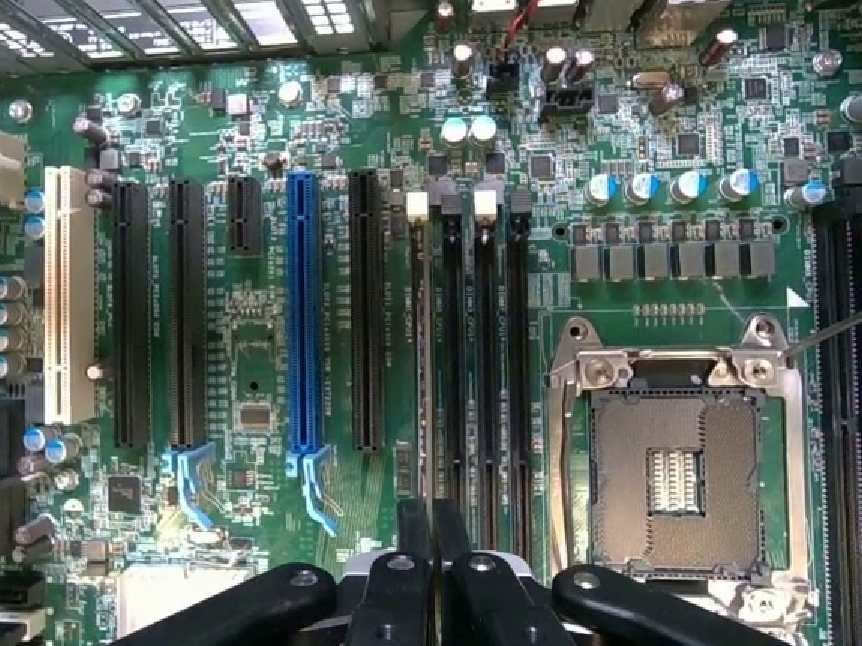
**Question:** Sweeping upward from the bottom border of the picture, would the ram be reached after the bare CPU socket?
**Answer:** yes

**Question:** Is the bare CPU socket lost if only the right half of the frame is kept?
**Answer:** no

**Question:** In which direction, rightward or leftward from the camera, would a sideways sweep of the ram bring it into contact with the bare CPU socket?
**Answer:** rightward

